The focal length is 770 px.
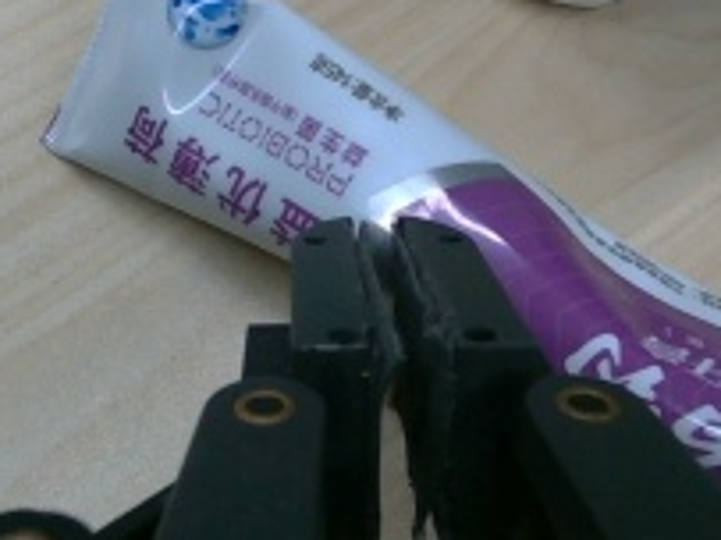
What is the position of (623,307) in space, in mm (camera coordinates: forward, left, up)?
(93, -31, -4)

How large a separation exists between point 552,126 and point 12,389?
10.8cm

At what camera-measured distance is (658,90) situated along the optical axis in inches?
6.17

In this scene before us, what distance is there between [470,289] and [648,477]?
0.027 metres

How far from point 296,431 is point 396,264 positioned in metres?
0.031

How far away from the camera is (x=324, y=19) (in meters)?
0.156

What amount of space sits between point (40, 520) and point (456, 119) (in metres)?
0.111

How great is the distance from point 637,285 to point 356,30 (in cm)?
8.4

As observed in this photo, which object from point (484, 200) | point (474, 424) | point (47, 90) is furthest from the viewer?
point (47, 90)

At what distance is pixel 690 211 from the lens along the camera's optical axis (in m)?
0.146

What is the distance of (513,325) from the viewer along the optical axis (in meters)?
0.077

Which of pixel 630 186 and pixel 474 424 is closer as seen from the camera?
pixel 474 424

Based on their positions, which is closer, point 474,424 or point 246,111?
point 474,424

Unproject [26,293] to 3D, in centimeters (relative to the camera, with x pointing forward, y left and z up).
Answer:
(12.6, 5.6, -0.4)

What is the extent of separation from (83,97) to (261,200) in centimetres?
4.1

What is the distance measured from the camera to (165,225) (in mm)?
134

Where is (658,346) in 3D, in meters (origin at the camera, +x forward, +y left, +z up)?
(0.090, -0.034, -0.009)

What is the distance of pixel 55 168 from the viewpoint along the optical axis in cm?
13.6

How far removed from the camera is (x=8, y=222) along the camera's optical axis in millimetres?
131

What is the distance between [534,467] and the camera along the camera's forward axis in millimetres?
69

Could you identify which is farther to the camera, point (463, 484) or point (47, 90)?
point (47, 90)

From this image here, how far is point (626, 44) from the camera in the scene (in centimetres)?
16.1

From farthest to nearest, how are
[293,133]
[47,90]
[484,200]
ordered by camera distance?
[47,90]
[293,133]
[484,200]
